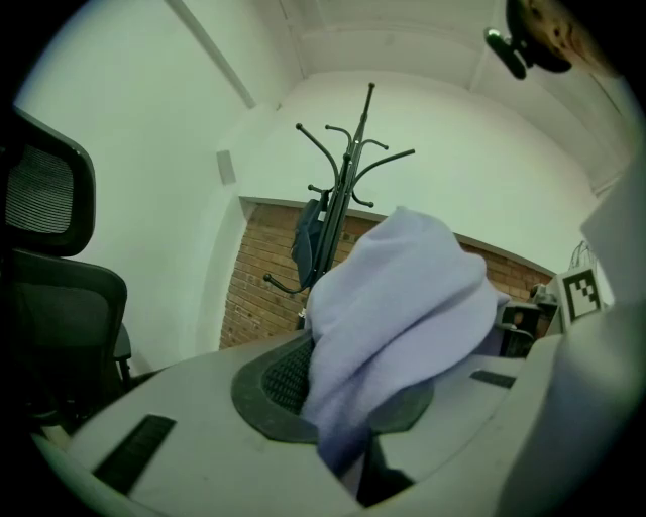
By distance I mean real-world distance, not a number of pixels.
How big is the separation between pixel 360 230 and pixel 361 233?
19mm

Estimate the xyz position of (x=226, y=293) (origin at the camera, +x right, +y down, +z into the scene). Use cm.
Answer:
(-71.2, 26.5, 97.9)

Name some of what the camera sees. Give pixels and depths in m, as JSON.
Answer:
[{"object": "dark garment", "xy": [309, 241], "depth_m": 0.384}]

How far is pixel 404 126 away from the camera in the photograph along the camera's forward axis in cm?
73.6

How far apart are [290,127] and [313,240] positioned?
108.6 centimetres

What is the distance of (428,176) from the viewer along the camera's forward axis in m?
0.657

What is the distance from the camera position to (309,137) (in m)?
0.397

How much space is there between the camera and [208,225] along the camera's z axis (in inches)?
33.35

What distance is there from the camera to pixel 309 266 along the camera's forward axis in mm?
383

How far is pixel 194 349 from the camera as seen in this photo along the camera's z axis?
75.5cm

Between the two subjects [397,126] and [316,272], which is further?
[397,126]

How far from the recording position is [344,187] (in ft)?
1.370

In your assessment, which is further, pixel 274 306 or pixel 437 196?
pixel 274 306

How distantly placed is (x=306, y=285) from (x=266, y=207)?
82.9cm

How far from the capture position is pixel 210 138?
678mm

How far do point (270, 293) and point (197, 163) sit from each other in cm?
92.8

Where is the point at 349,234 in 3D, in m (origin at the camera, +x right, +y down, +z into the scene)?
(0.139, -0.124, 0.838)
